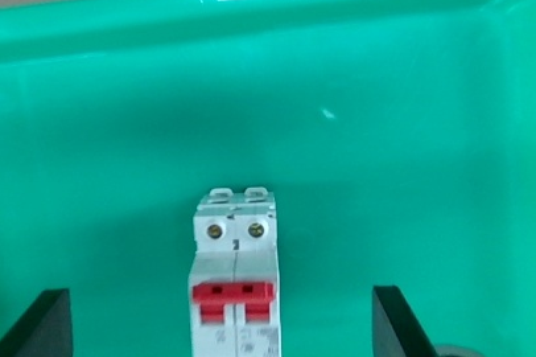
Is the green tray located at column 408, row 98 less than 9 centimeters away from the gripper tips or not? No.
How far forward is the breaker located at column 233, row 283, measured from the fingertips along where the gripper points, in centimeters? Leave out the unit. 3.3
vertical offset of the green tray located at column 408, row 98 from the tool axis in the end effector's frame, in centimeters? 5.5 up
